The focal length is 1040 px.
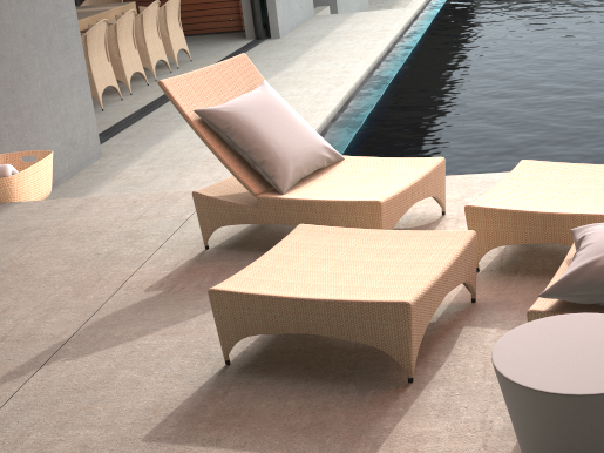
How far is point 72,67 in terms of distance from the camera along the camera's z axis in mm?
8122

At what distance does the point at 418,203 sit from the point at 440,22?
29.8ft

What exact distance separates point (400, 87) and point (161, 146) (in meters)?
2.52

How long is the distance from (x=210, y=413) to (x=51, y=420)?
0.55m

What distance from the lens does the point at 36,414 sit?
366 centimetres

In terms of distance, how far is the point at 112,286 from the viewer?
476 cm

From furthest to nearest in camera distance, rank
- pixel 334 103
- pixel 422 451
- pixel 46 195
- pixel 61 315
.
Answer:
pixel 334 103, pixel 46 195, pixel 61 315, pixel 422 451

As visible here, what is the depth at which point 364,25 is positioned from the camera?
14503mm

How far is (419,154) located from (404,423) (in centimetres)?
441

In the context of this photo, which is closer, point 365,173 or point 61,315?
point 61,315

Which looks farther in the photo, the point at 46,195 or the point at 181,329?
the point at 46,195

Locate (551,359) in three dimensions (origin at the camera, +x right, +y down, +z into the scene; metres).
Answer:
(0.64, 0.34, 2.64)

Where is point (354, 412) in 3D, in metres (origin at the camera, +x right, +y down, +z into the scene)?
(0.17, 0.59, 3.35)

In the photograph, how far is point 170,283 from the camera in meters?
4.70

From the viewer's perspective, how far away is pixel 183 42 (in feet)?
41.6

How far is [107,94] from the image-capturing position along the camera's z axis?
1124cm

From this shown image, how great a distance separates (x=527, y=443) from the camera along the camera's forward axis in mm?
2648

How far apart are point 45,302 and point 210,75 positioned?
4.39ft

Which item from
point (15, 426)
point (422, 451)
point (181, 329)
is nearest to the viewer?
point (422, 451)

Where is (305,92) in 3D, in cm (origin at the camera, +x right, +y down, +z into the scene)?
(4, -133, 1022)

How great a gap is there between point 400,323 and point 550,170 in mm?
1556

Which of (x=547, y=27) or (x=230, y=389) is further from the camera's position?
(x=547, y=27)

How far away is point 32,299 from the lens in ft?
15.5
